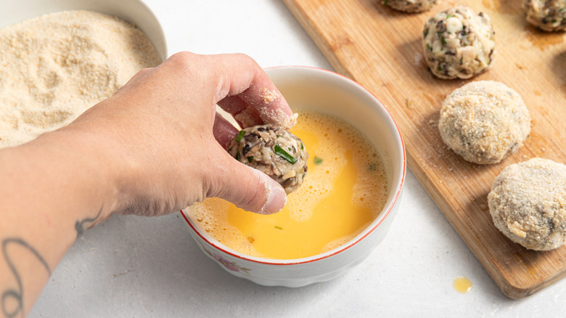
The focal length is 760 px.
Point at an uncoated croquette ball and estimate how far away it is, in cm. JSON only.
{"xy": [272, 154], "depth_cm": 41.2}
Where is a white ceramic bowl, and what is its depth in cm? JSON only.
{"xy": [374, 129], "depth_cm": 46.1}
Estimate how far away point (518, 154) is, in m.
0.496
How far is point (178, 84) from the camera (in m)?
0.373
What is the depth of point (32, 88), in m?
0.516
